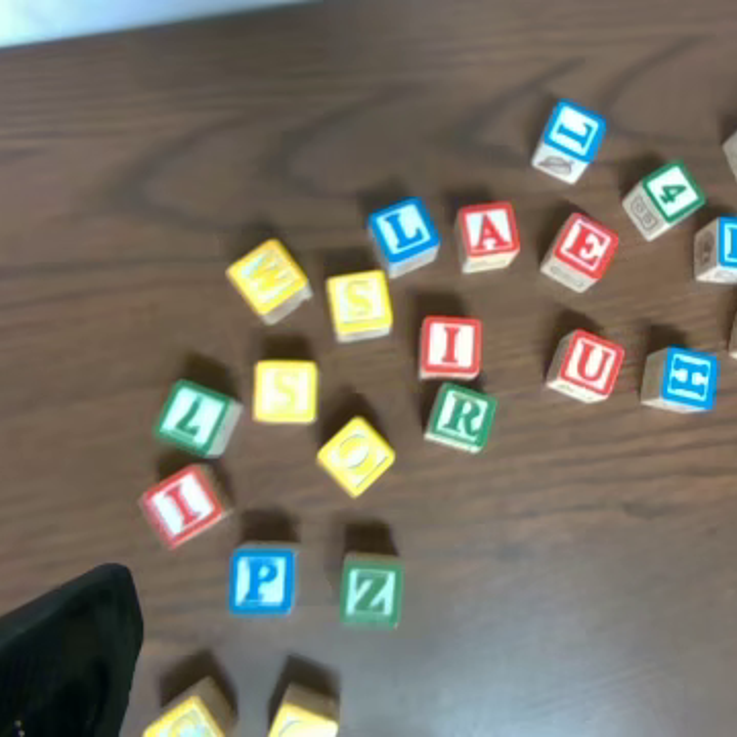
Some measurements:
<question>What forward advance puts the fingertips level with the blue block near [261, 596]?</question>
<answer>It's 172 mm.</answer>
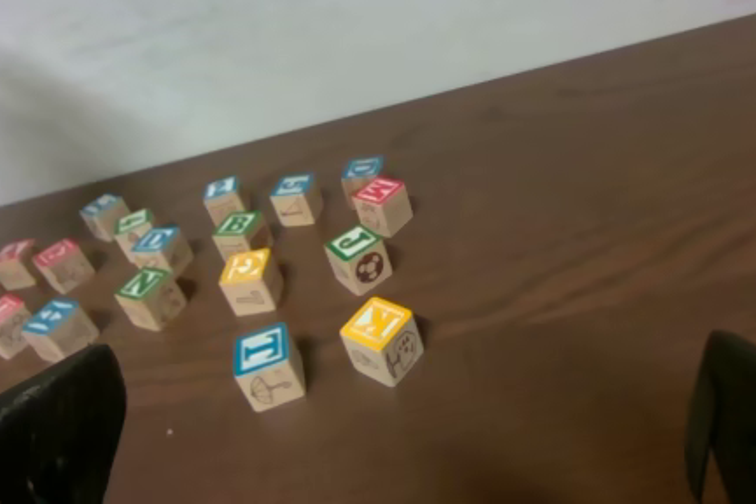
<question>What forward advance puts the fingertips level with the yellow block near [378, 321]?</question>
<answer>It's 173 mm.</answer>
